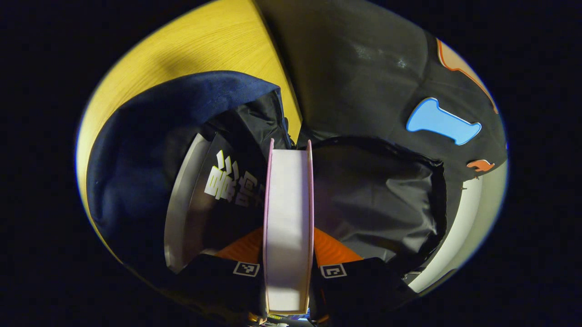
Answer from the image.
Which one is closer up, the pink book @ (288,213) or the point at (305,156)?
The pink book @ (288,213)
